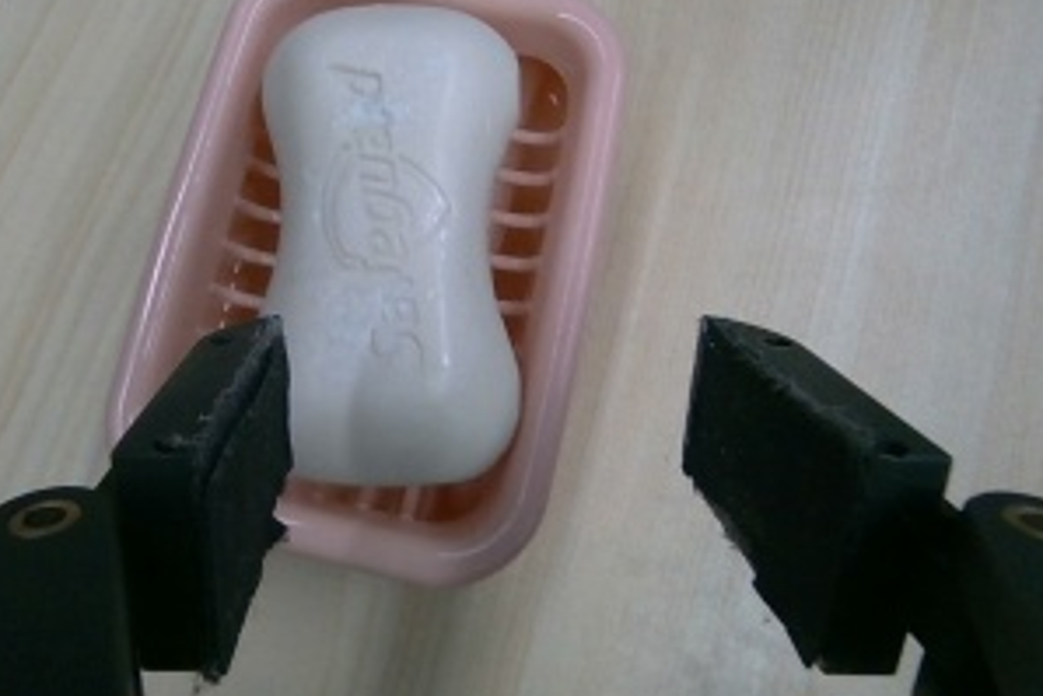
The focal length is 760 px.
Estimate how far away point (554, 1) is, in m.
0.16
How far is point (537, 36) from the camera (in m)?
0.16
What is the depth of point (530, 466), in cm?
13.6
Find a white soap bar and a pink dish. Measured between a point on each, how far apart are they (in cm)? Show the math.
White soap bar: pixel (390, 75), depth ≈ 13.7 cm
Pink dish: pixel (442, 533), depth ≈ 13.7 cm
Difference in the image plane ≈ 8.3 cm
Depth difference = 13.7 − 13.7 = 0.0 cm
Distance = √(difference in the image plane² + depth difference²) = √(8.3² + 0.0²) = 8.3 cm
